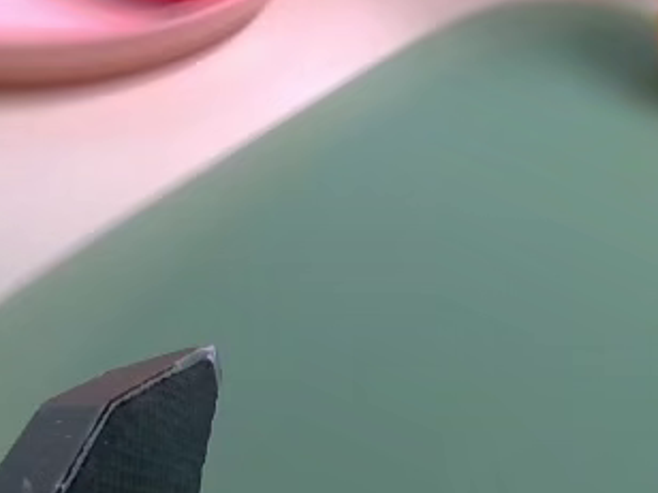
For this photo, is point [88, 432] or point [214, 182] closer to the camera?
=> Point [88, 432] is the nearer one.
Give me the direct distance from point [120, 1] to point [88, 432].
=> roughly 253 millimetres
What distance separates point [120, 1] from the camera?
=> Around 301 millimetres.
Looking at this photo, what's the depth of point [411, 13]?
=> I'd estimate 313 millimetres.
Please identify which of point [82, 410] and point [413, 35] is nearest the camera.
=> Pretty sure it's point [82, 410].
